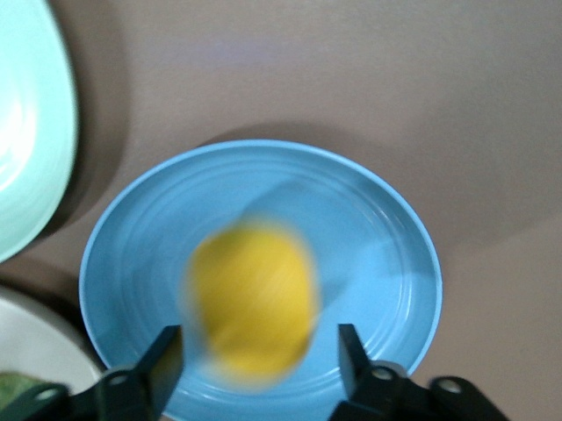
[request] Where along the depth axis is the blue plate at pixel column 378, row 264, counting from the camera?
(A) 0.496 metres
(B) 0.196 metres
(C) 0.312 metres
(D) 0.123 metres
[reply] B
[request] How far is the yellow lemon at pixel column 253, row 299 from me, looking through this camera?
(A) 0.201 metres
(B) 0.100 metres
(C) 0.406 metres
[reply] A
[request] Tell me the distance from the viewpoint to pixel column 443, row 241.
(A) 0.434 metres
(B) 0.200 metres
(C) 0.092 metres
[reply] B
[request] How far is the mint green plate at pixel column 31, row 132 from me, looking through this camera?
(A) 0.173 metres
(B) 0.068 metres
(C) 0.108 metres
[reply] A
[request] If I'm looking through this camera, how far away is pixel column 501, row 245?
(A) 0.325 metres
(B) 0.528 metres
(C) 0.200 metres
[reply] C
